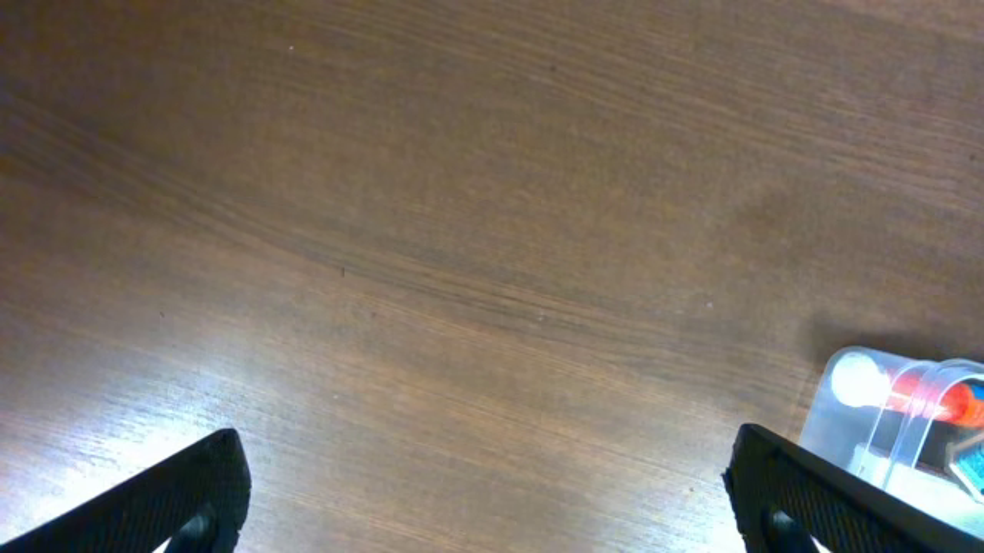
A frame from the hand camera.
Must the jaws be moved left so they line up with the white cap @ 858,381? nope
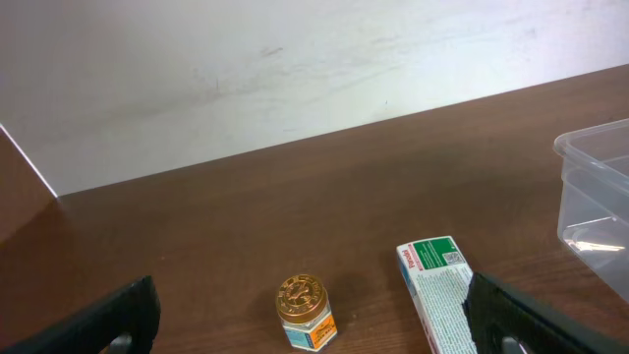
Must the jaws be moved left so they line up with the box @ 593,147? nope
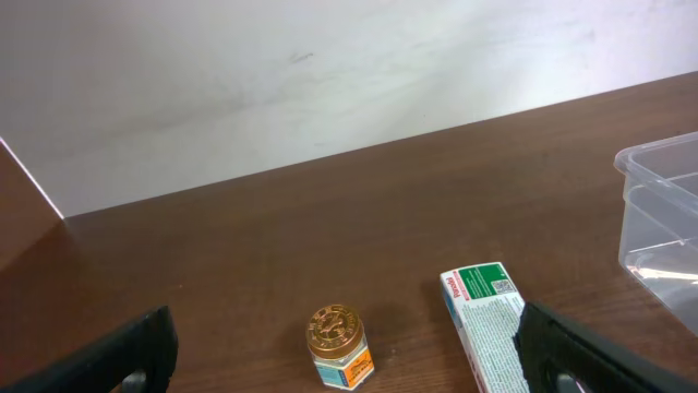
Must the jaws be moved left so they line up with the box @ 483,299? nope
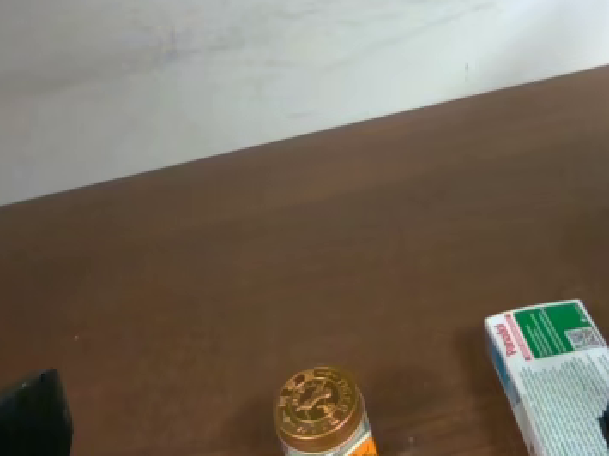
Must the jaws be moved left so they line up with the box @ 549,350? nope
